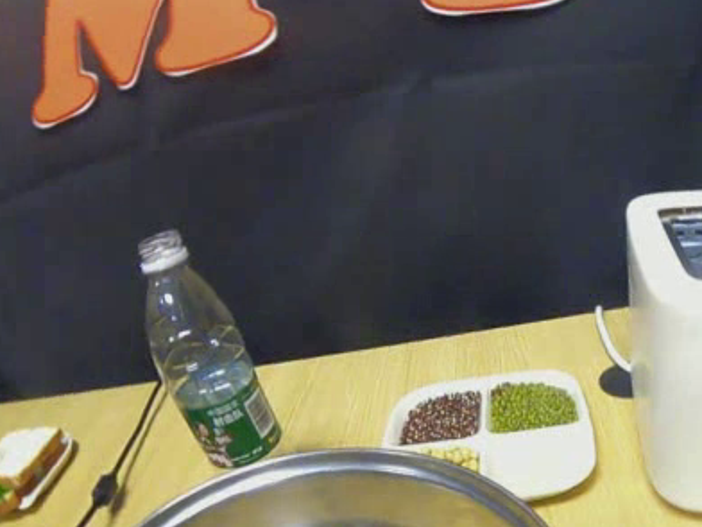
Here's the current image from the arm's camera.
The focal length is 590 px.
[request] Point (197, 61) or the bottle, farther from camera? Answer in JSON.
[reply] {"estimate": "point (197, 61)"}
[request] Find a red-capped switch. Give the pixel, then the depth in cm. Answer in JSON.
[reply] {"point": null, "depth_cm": null}
[request] Give the pixel coordinates of any dish. Answer in JSON.
[reply] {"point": [496, 425]}
